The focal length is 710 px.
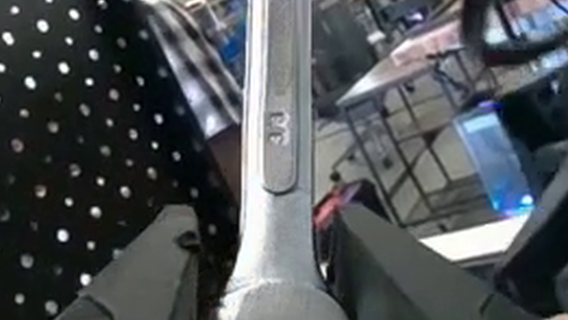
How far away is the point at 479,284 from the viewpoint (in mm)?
82

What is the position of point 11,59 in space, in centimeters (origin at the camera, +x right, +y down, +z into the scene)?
(-13.9, -5.1, 34.7)

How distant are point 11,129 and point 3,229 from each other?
50mm

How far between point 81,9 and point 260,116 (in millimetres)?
313

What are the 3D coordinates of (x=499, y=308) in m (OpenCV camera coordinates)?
(0.022, 0.015, 0.076)

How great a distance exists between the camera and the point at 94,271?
36.0cm

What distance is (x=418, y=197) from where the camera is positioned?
10.855ft

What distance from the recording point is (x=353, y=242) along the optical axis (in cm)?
9.5

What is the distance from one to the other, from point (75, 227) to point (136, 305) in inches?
11.80

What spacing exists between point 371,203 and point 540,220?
256.7 cm

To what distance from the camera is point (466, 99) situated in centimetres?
253.0

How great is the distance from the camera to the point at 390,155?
11.843ft

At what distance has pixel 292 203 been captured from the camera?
0.107m

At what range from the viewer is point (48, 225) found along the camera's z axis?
34.3 cm

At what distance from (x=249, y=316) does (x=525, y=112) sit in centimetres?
17.7

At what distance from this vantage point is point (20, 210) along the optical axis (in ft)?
1.087

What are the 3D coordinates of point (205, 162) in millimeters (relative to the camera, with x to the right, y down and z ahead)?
(-49, 1, 434)
